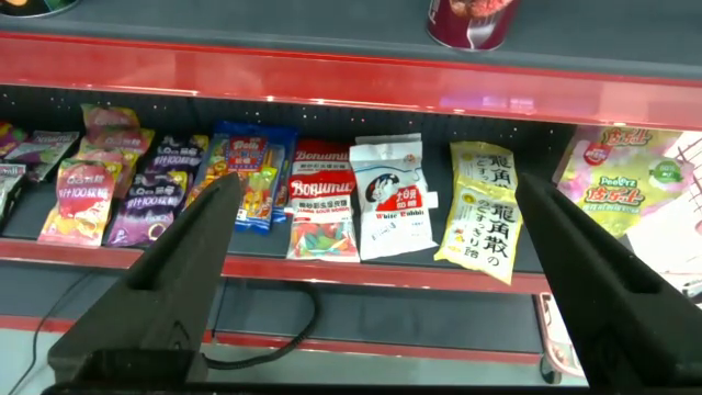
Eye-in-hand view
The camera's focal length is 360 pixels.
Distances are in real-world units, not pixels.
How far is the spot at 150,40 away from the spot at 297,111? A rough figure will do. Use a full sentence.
The distance separating the spot at 150,40 and the spot at 297,111 is roughly 0.46 m.
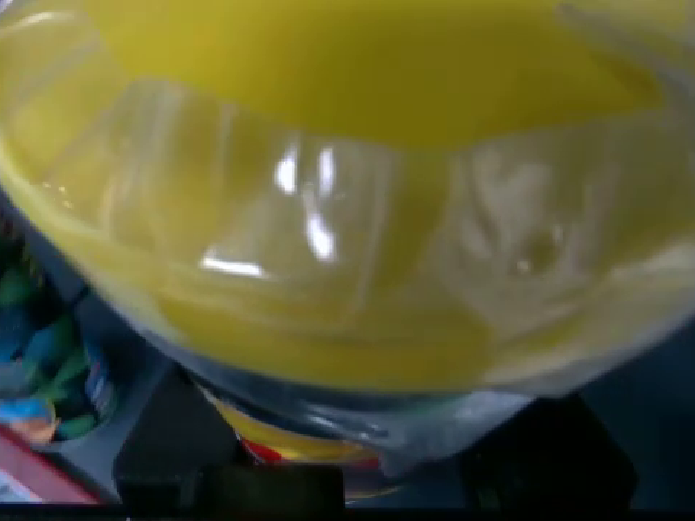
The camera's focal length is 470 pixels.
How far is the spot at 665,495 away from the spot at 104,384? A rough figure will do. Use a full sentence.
The distance separating the spot at 665,495 and the spot at 104,384 is roughly 0.32 m.
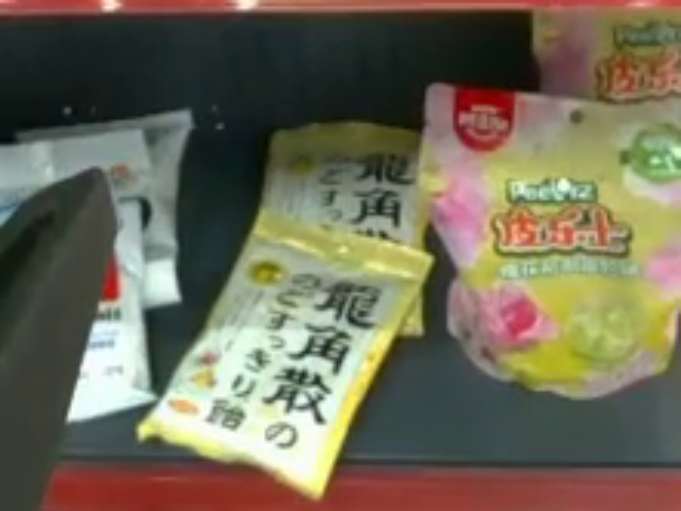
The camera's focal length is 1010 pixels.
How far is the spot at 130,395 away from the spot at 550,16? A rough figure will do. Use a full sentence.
The distance separating the spot at 130,395 and the spot at 550,16 is roughly 0.37 m.
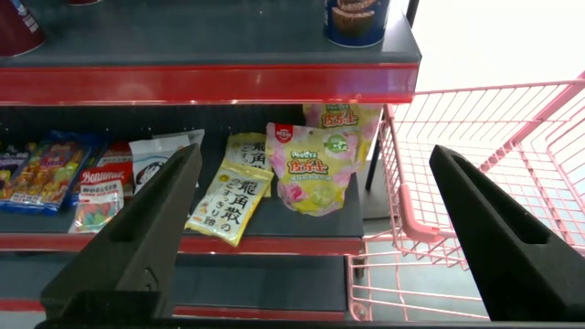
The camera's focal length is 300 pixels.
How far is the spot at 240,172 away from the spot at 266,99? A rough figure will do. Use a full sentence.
The distance separating the spot at 240,172 and the spot at 266,99 is roughly 0.42 m.
